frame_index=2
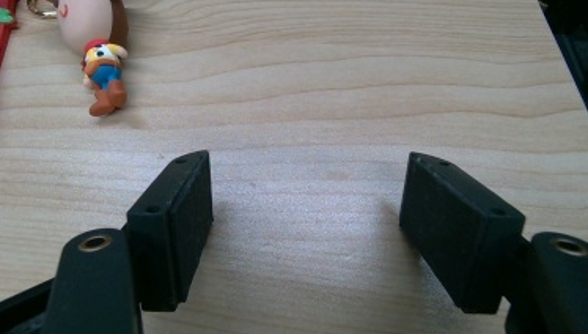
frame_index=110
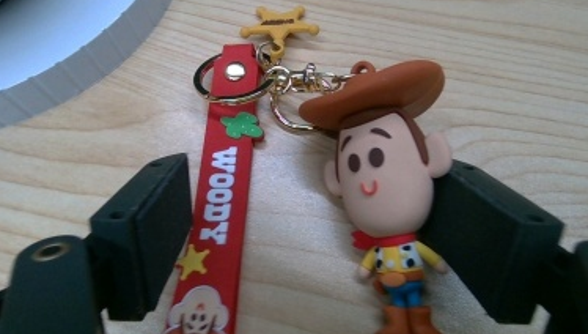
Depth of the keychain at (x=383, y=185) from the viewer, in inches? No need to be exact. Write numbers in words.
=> Three inches.
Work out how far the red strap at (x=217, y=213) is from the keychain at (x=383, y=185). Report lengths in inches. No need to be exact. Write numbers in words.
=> Two inches.
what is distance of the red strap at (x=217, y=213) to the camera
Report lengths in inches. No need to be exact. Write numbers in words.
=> Four inches.
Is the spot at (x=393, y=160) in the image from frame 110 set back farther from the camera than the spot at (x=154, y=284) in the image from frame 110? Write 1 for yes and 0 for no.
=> 1
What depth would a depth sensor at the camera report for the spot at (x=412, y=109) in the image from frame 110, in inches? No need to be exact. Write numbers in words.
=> Four inches.
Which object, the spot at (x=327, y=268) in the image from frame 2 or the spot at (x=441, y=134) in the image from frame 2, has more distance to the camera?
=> The spot at (x=441, y=134) in the image from frame 2.
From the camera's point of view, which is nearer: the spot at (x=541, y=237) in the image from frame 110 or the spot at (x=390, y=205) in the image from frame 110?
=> The spot at (x=541, y=237) in the image from frame 110.
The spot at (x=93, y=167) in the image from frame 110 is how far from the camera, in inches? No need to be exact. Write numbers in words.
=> Five inches.
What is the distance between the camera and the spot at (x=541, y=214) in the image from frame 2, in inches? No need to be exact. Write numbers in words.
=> Four inches.
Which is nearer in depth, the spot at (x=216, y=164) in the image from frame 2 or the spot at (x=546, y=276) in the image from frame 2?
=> The spot at (x=546, y=276) in the image from frame 2.
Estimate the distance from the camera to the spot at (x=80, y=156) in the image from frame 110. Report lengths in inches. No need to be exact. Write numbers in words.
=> Five inches.
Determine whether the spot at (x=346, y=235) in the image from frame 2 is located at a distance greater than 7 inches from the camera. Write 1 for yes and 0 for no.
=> 0
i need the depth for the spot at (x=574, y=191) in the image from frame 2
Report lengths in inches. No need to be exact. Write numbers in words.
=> Five inches.
